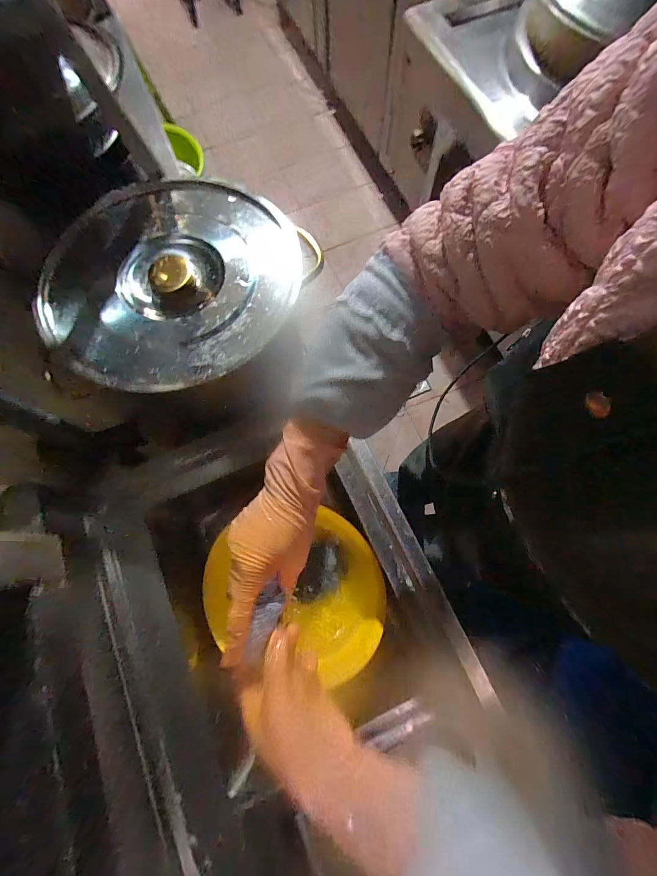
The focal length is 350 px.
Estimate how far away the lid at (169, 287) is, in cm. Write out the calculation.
Edges: (38, 285), (302, 285)
Physical size ~ 36.6 cm
Size in the image = 302 - 38 = 264 px
Depth = focal length * physical size / size in the image = 350 * 36.6 / 264 = 48.5 cm
